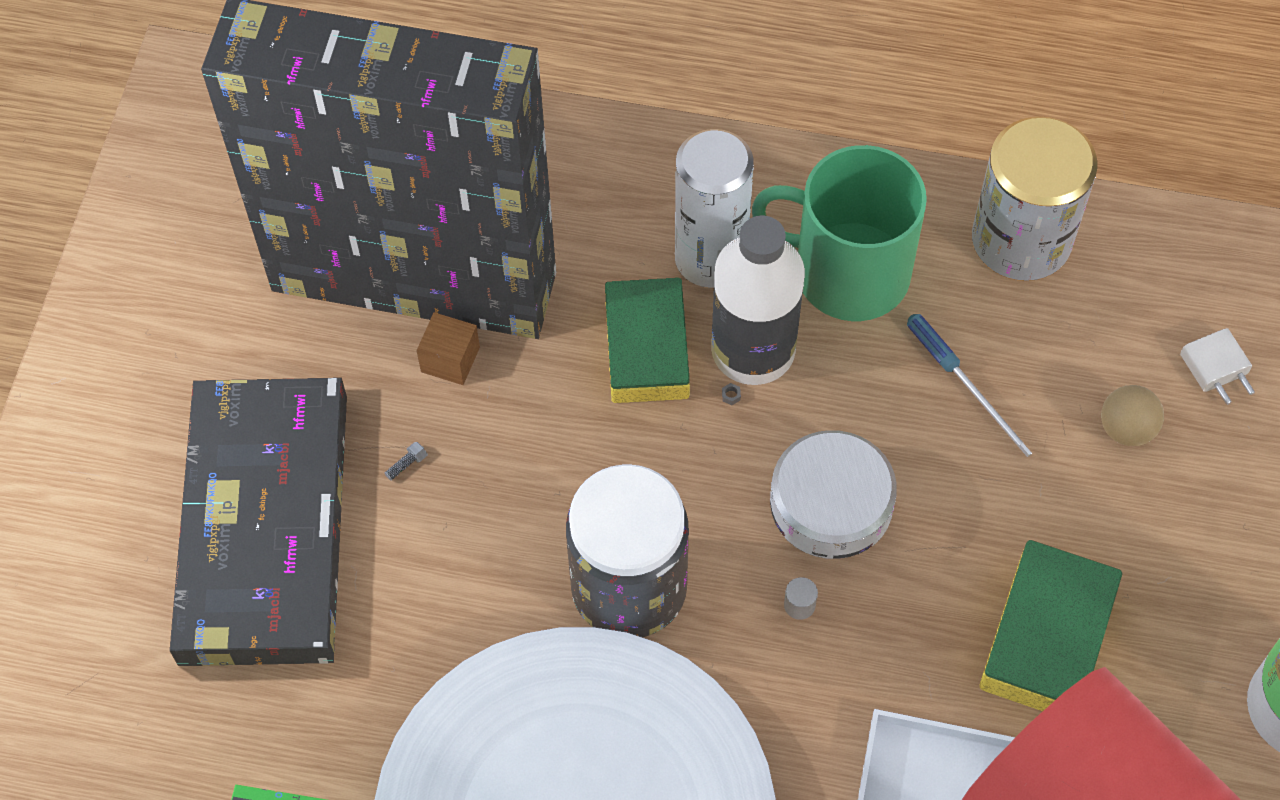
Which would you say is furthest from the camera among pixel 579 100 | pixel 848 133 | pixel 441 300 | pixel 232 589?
pixel 848 133

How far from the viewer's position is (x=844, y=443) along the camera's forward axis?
1475 mm

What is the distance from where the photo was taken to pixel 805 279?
155.1cm

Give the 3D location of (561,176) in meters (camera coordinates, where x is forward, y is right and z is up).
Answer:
(1.619, -0.059, 0.168)

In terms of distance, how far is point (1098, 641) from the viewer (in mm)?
1410

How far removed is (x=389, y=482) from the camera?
1503mm

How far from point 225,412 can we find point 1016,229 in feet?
1.863

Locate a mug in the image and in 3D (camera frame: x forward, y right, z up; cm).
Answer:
(860, 213), at (158.0, 16.2, 13.7)

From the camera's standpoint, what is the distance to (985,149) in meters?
2.534

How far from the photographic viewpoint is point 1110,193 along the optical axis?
5.275 ft

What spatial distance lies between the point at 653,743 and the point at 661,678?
1.68 inches

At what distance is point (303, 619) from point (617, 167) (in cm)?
42.9

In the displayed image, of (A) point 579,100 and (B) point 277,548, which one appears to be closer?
(B) point 277,548

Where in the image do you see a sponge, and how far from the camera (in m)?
[647, 340], 1.521 m

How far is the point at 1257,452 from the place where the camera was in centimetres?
150.9

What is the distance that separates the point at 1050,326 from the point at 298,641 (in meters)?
0.580

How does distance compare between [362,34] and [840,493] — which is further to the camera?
[840,493]

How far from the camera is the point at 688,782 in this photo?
1.397 m

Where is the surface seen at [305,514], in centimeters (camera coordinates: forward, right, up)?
(145.9, -22.7, -7.8)
